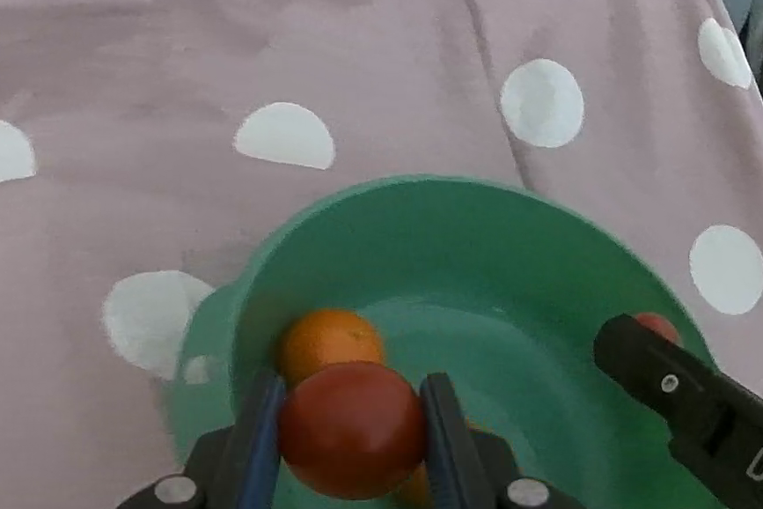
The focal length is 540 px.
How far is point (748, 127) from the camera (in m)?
0.341
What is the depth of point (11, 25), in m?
0.248
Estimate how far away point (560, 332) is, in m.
0.266
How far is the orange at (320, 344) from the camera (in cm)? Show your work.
Physical size ~ 4.2 cm
Endpoints: (277, 356), (376, 330)
Size in the image = sqrt((376 - 277)**2 + (356 - 330)**2) = 102 px
Distance from the camera = focal length * physical size / size in the image = 540 * 4.2 / 102 = 22.2 cm
